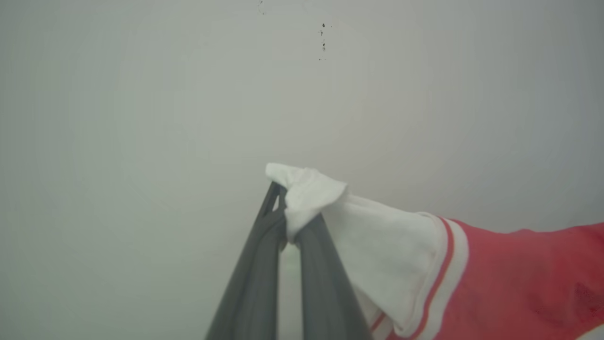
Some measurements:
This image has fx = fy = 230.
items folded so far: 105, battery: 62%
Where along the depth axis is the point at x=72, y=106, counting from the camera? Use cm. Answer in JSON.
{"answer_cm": 34.0}
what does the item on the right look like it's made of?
it looks like it's made of soft fabric.
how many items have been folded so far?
105 items have been folded so far.
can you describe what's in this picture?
a dark two-fingered gripper is holding the white end of a red and white piece of cloth in front of a plain pale background.
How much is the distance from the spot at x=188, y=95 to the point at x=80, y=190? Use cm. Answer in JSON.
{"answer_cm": 23.0}
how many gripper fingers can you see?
two fingers
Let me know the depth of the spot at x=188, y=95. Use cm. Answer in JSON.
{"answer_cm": 37.6}
